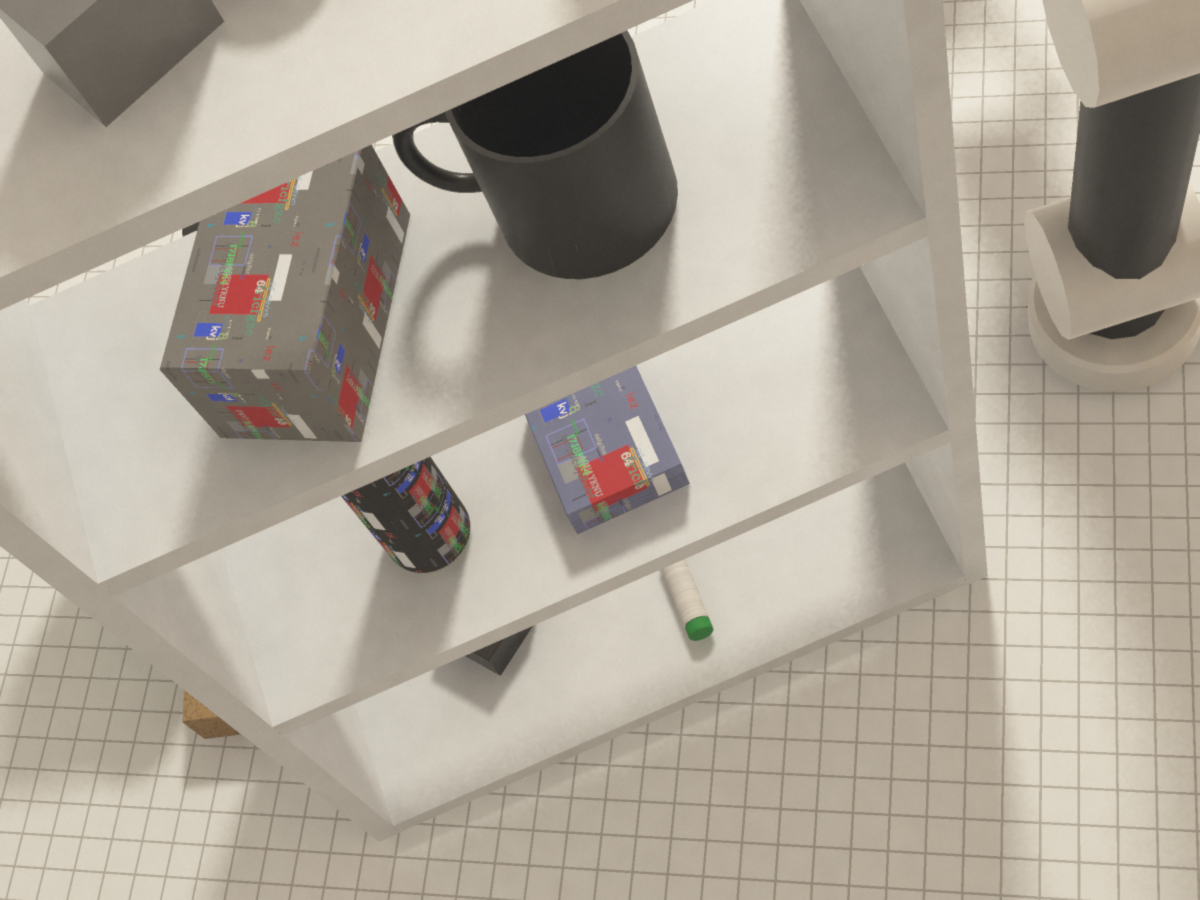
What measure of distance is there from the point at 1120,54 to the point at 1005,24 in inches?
21.60

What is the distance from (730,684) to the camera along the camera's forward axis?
1.244 metres

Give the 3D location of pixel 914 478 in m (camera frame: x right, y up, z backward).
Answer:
(0.220, -0.020, -1.265)

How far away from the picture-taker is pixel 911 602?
123.7 cm

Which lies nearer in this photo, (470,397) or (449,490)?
(470,397)

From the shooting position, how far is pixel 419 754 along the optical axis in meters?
1.260

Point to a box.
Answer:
(606, 450)

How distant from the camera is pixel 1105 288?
3.908 feet

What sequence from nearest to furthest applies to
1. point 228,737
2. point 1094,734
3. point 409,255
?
point 409,255
point 1094,734
point 228,737

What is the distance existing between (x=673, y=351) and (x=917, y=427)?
0.157 metres

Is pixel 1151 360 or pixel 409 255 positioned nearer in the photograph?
pixel 409 255

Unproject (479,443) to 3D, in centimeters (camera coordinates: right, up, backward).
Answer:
(-7.3, 0.4, -110.3)

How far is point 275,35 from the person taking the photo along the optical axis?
68.5 cm

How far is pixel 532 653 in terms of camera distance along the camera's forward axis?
1.275 meters

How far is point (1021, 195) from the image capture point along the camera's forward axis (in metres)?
1.373

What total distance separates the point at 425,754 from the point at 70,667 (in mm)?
305

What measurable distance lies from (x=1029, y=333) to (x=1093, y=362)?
71 millimetres

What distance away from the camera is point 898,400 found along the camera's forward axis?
1.054m
